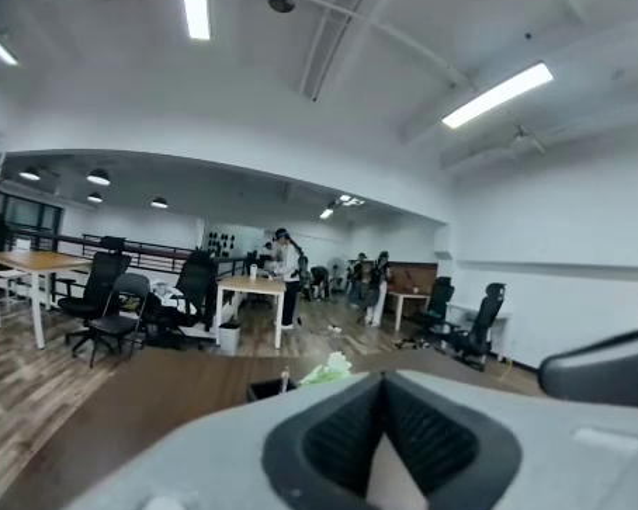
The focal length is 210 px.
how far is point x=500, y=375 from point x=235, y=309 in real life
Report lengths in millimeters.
4000 mm or so.

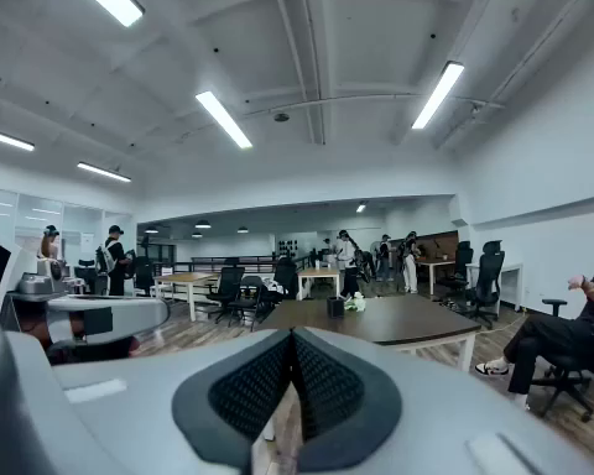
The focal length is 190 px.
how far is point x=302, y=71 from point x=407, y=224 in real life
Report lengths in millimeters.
4974 mm or so.

